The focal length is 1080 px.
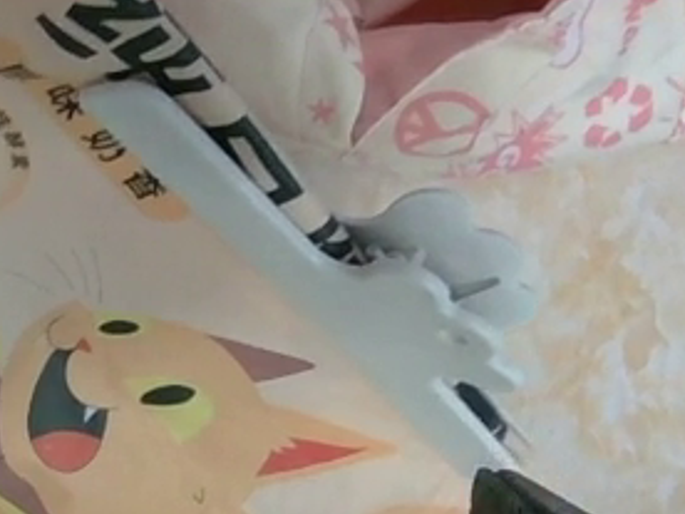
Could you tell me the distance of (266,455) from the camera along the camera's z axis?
0.271 metres

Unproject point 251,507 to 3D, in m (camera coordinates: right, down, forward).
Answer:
(-0.024, 0.066, 0.279)

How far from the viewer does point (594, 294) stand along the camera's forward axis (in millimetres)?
504

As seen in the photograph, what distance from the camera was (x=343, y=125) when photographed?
30.6 centimetres

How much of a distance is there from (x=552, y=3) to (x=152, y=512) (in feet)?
0.599

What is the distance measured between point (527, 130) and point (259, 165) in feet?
0.735

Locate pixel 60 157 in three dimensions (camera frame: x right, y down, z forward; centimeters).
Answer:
(-5.4, -1.9, 20.2)

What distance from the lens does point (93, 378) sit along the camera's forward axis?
0.804 ft

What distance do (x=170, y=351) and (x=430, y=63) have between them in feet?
0.396

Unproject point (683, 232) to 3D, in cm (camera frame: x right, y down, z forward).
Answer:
(15.5, -1.0, 53.4)

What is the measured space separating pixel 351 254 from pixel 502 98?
16.8 centimetres

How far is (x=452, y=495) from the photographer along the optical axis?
282 mm

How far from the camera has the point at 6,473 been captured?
0.251 m

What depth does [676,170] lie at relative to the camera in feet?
1.716

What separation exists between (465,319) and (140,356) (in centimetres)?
7.7

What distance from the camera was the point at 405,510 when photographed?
0.282 metres

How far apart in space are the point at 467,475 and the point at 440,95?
0.133 m

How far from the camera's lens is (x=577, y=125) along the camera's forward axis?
0.421 meters
